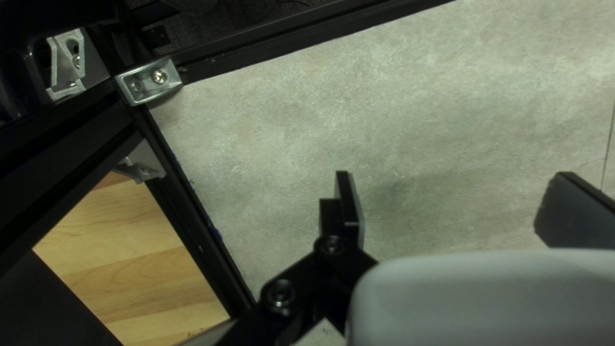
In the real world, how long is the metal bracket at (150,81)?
Approximately 1.3 inches
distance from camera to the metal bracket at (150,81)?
Approximately 8.4 inches
